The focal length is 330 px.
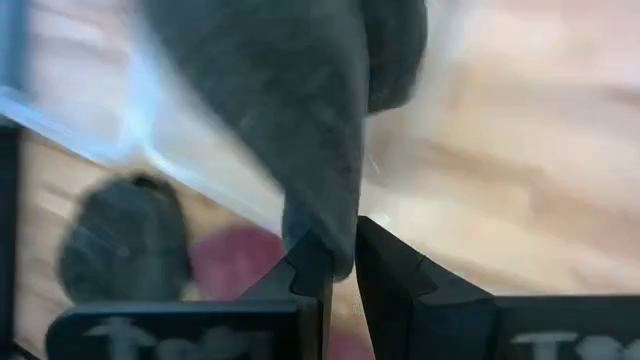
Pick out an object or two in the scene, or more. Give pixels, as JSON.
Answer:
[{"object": "dark cap", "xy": [310, 120]}]

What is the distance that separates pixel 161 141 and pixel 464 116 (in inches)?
14.19

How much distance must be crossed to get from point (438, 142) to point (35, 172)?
0.610m

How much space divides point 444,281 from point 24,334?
2.633ft

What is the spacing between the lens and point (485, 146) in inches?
11.35

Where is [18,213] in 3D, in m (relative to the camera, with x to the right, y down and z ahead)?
(-0.511, 0.055, 0.546)

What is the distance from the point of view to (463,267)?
30.7 centimetres

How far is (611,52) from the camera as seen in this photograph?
25.0cm

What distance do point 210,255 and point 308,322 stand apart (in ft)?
1.290

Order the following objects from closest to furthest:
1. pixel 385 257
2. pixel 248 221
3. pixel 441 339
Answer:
pixel 441 339 → pixel 385 257 → pixel 248 221

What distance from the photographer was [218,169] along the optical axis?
15.45 inches

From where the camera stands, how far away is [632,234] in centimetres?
25.9

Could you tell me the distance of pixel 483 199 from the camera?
294 millimetres

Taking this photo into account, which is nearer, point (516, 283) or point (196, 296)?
point (516, 283)

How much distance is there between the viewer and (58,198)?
50.8cm

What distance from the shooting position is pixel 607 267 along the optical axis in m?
0.267

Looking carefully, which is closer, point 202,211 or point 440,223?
point 440,223

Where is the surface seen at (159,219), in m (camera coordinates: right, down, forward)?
(-0.196, 0.047, 0.396)
